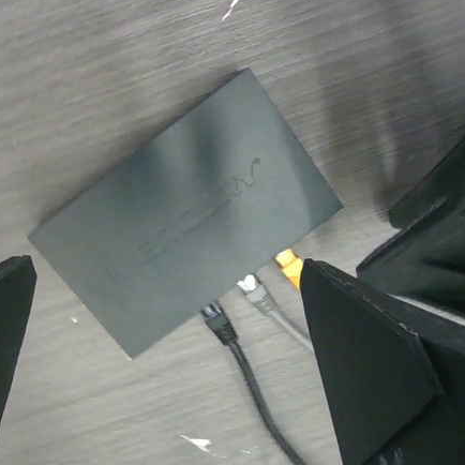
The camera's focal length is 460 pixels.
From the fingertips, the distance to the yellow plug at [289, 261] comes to 158 millimetres.
